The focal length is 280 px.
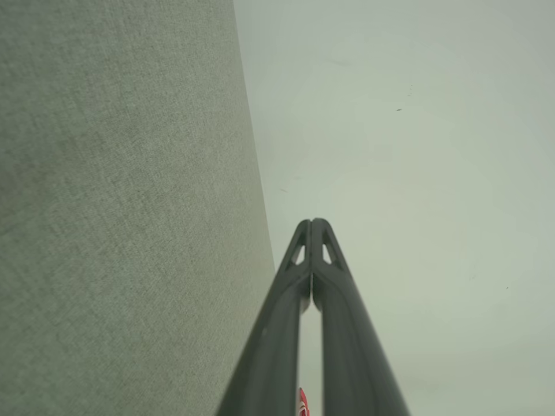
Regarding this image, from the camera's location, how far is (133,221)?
0.20 meters

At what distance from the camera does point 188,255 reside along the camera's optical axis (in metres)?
0.26

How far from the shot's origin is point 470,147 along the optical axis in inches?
18.79

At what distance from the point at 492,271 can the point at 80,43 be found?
73.2 cm

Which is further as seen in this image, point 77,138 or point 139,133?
point 139,133

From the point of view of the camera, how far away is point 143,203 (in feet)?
0.69

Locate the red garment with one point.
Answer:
(302, 403)

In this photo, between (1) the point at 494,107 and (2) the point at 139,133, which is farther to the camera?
(1) the point at 494,107

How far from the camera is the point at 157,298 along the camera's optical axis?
0.731ft

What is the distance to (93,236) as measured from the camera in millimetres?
170

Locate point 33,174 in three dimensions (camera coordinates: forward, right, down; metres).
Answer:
(0.138, -0.113, -0.015)

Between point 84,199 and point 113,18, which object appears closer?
point 84,199

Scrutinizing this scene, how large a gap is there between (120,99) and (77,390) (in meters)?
0.18

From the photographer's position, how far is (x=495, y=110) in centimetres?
44.7

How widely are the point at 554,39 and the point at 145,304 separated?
65.8 centimetres

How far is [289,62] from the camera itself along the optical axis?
51.7 cm

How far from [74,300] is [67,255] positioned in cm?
2.5

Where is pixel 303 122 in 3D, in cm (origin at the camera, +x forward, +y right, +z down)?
(53.0, 5.0, -15.9)
